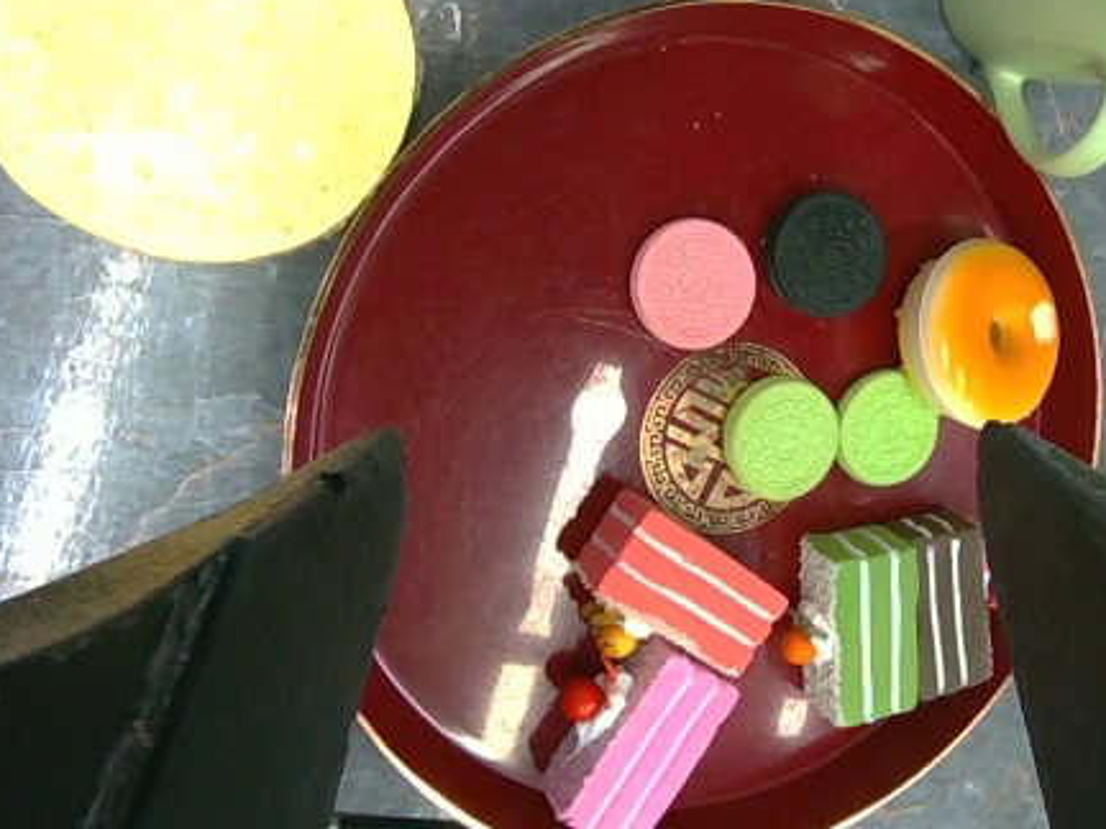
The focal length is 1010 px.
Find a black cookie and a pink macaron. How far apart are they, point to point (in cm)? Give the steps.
Black cookie: at (828, 252), depth: about 35.6 cm
Pink macaron: at (692, 282), depth: about 34.4 cm
Gap across the image: about 4.9 cm
Depth gap = 35.6 - 34.4 = 1.2 cm
Distance = sqrt(gap across the image^2 + depth gap^2) = sqrt(4.9^2 + 1.2^2) = 5.0 cm
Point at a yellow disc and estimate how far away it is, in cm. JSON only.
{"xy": [180, 49], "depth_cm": 25.0}
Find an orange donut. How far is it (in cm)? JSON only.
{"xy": [981, 331], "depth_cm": 36.2}
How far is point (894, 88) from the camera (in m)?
0.37
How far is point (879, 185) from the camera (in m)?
0.38
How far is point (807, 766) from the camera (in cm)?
38.9
